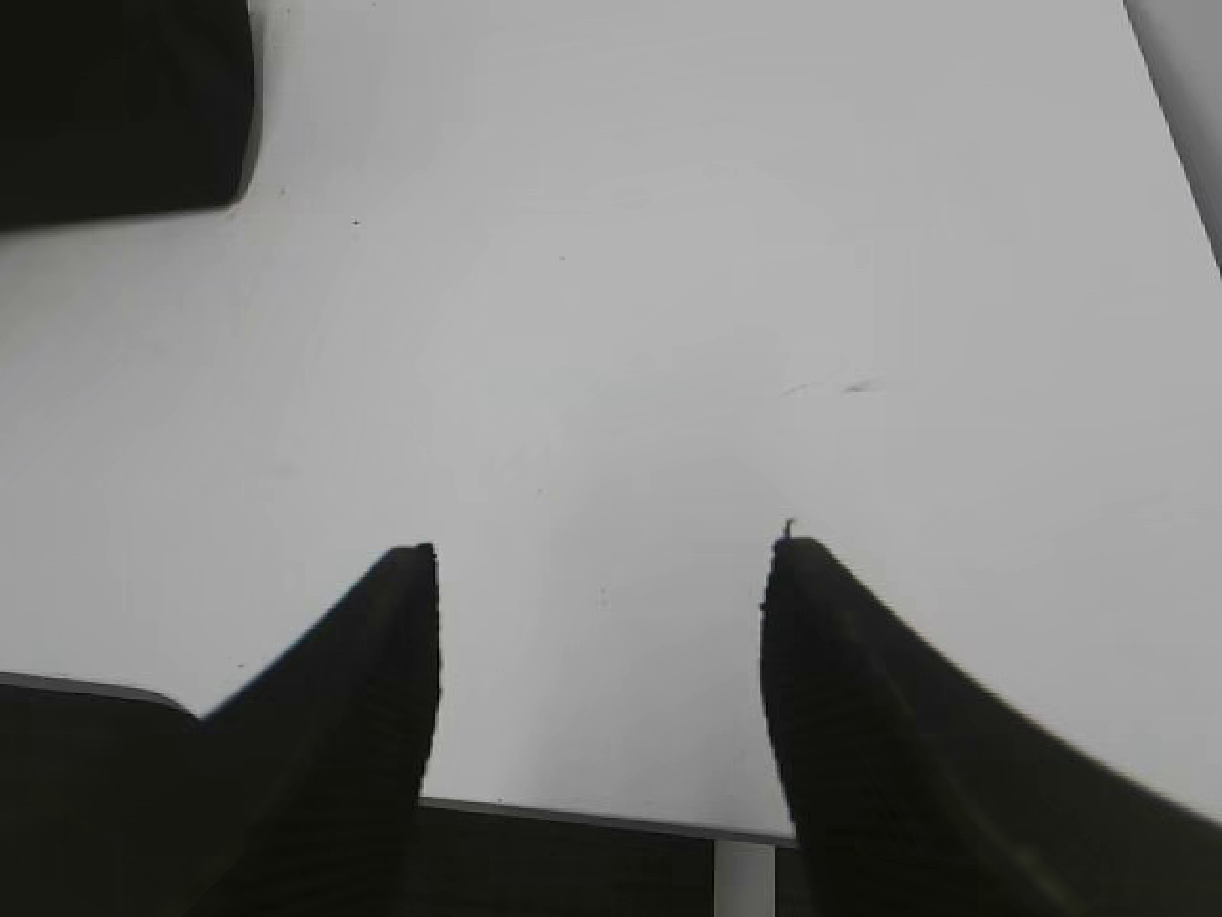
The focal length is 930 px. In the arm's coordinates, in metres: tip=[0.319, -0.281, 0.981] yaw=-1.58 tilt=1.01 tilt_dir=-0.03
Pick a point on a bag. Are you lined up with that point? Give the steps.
Bag: at (115, 96)
Spot straight below the gripper: (574, 865)
Gap right in the picture ≈ -0.191 m
Gap up in the picture ≈ 0.281 m
Picture right, in the arm's axes = (cos(yaw), sin(yaw)) = (cos(-1.58), sin(-1.58)) = (-0.009, -1.000)
Picture up, in the arm's axes = (-sin(yaw), cos(yaw)) = (1.000, -0.009)
Move = gap right · picture right + gap up · picture up = -0.191 · (-0.009, -1.000) + 0.281 · (1.000, -0.009) = (0.283, 0.188) m
Goal = tip + move = (0.319, -0.281) + (0.283, 0.188) = (0.602, -0.093) m
Distance to move = √(0.283² + 0.188²) = 0.340 m
Lined up (within 0.02 m)? 0.340 ≥ 0.02, so no
